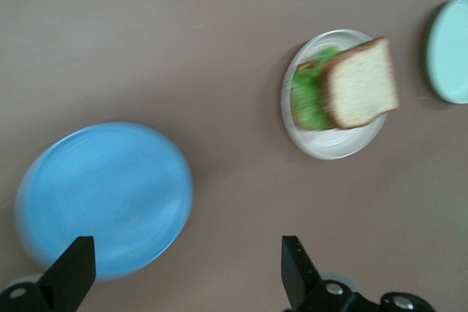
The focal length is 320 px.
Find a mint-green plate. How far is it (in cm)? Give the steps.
Location: (447, 55)
Opposite edges: (447, 4), (447, 100)
Apparent span = 100 - 4 = 96 px
Real span ≈ 16.7 cm
Distance = focal length · real span / apparent span = 320 · 16.7 / 96 = 55.7 cm
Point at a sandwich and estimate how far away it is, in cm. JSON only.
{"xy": [341, 90], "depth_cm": 42.6}
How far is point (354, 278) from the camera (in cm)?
58.4
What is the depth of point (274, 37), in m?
0.460
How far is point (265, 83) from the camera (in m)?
0.466
